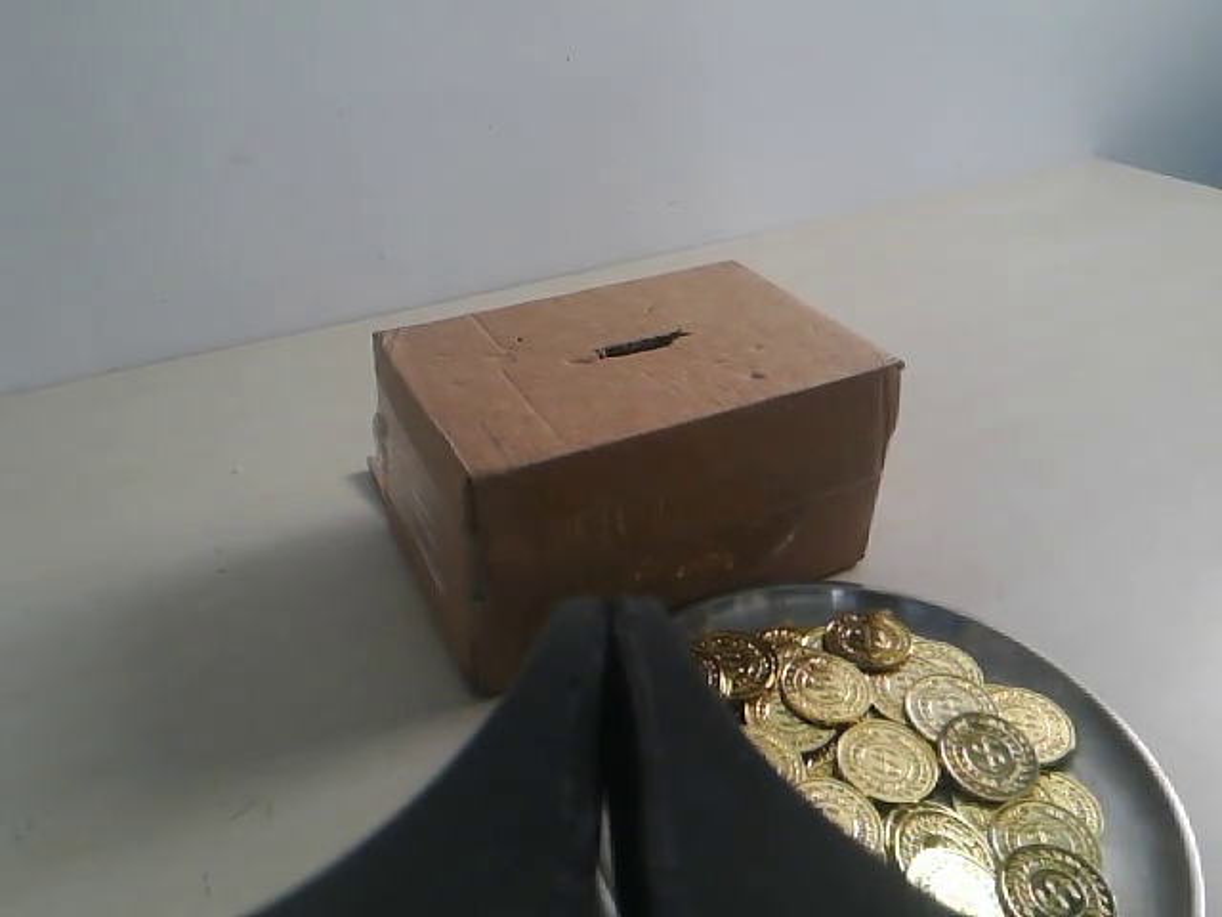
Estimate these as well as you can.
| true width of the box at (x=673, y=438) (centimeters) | 15.3 |
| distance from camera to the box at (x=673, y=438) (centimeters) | 35.1 |
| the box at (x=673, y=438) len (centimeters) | 22.8 |
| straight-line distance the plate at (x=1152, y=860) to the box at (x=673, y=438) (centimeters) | 20.8 |
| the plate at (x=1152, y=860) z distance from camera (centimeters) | 30.6 |
